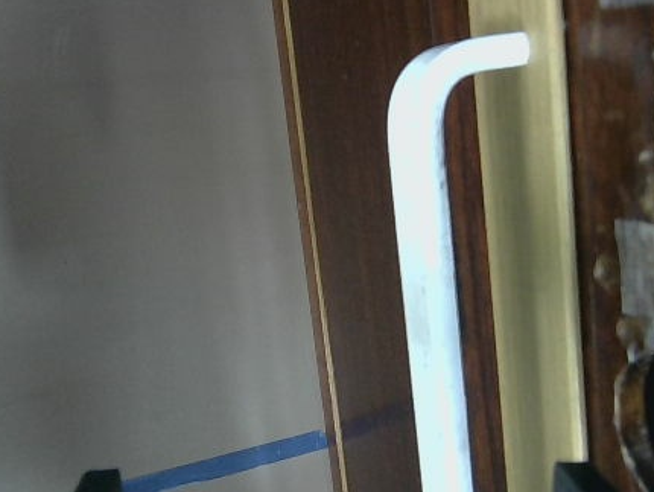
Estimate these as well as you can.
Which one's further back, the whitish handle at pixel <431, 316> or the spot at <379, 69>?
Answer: spot at <379, 69>
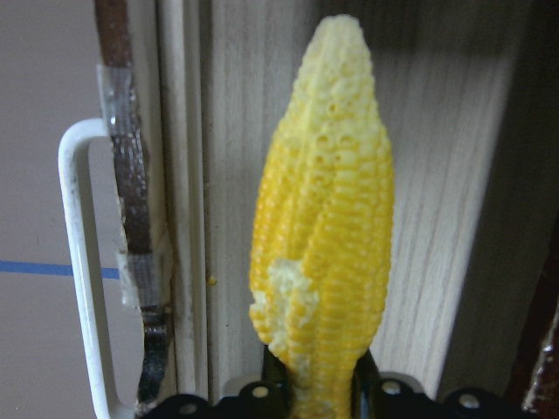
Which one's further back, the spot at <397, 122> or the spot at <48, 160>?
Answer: spot at <48, 160>
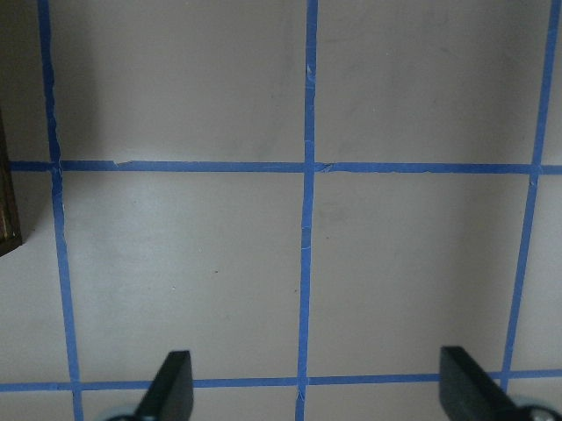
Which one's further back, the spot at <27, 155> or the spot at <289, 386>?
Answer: spot at <289, 386>
